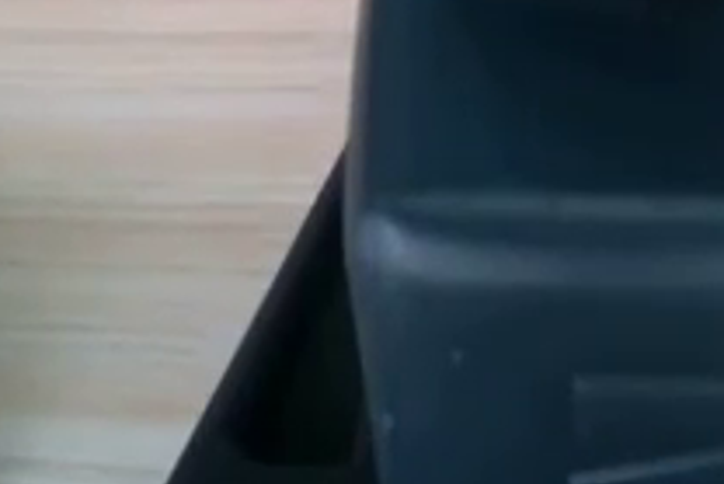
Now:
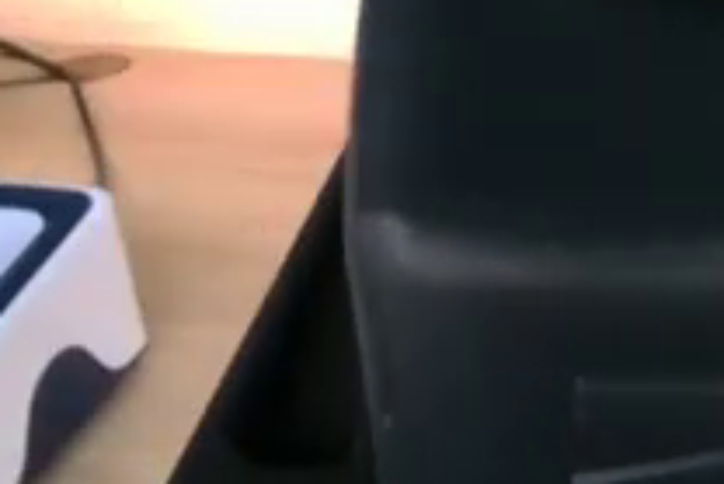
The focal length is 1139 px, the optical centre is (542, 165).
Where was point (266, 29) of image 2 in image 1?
out of view
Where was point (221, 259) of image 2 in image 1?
[121, 251]
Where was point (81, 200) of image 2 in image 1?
out of view
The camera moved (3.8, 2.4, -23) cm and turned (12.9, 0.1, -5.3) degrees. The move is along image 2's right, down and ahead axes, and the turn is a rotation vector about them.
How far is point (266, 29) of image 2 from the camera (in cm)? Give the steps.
In image 1: out of view, so can't triangulate
Depth ≈ 66.1 cm
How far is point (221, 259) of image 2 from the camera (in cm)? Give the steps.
In image 1: (121, 251)
Lens distortion: small
With the camera's turn undone = (121, 251) rotated by (-12.9, -0.1, 5.3) degrees = (83, 476)
Shift in y = 476 - 259 = 217 px
Pixels from centre = 476 - 165 = 311 px
Depth = (focal length × move down - pixels from centre × move ahead) / shift = (1139 × 2.4 - 311 × (-23)) / 217 = (2733.6 - (-7153)) / 217 = 9886.6 / 217 = 45.6 cm
